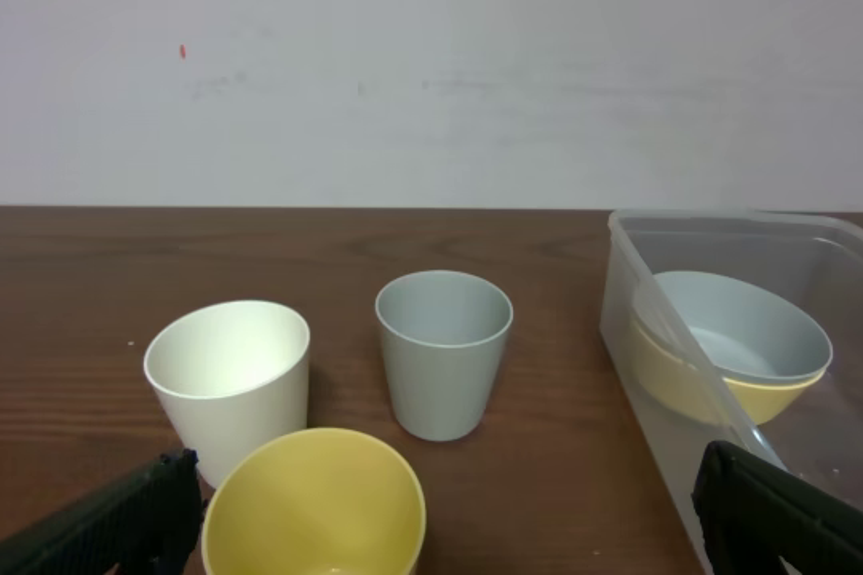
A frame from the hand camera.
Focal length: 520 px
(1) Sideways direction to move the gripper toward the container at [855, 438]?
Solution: right
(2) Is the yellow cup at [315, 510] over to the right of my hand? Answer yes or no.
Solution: No.
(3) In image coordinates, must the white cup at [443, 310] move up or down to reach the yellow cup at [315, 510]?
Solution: down
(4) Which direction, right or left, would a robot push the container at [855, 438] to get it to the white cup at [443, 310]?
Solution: left
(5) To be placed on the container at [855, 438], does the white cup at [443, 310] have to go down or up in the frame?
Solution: down
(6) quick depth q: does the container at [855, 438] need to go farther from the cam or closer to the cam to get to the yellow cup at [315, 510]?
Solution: closer
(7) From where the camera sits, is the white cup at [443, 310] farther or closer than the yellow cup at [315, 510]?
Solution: farther
